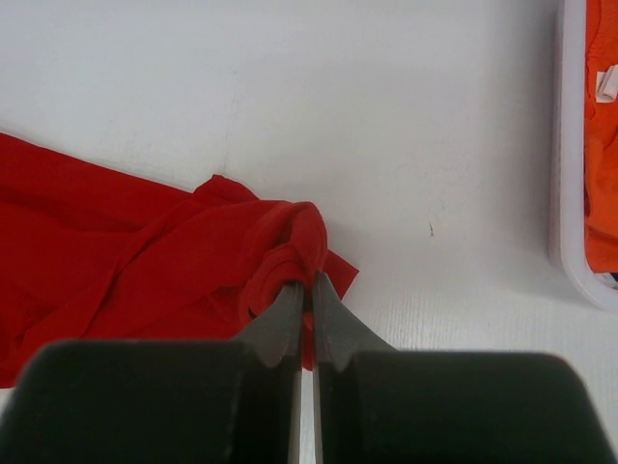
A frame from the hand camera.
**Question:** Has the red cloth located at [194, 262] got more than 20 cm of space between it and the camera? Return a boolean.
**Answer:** True

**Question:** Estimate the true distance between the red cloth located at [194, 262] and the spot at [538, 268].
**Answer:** 31.2 cm.

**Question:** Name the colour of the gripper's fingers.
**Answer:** Black

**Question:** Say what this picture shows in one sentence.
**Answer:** A dark two-fingered gripper is at a piece of red fabric on a white surface, with a pale bin holding orange fabric at the right.

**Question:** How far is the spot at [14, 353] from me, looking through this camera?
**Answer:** 36.4 cm.

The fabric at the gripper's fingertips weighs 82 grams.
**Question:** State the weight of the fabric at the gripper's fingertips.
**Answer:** 82 grams

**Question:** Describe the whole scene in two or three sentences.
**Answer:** A crumpled red piece of fabric lies on a plain white surface, extending off the left edge of the photo. Two dark gripper fingers reach in from the bottom and meet at a bunched part of the fabric. At the right edge, part of a pale bin is visible with orange fabric and a small white tag inside.

